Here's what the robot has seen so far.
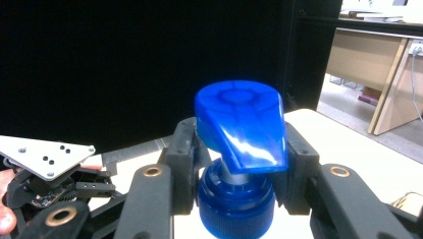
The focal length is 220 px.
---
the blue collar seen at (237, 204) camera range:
72 mm
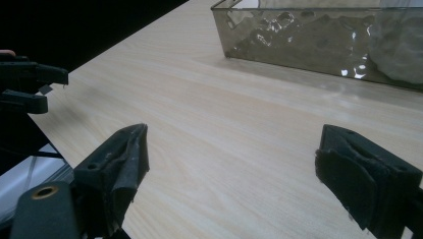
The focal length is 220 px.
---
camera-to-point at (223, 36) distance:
323 mm
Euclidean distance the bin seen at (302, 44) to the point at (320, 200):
169 mm
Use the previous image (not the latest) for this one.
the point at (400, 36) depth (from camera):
1302 mm
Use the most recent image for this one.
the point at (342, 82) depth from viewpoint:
241 mm
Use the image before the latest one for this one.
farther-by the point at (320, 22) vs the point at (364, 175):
782 mm
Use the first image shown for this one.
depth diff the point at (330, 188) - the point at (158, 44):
-1083 mm
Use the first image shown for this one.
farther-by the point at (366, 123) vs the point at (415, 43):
510 mm
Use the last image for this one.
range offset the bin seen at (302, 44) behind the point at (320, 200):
87 mm
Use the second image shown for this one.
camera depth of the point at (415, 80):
200 mm
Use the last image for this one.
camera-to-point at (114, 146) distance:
77 mm
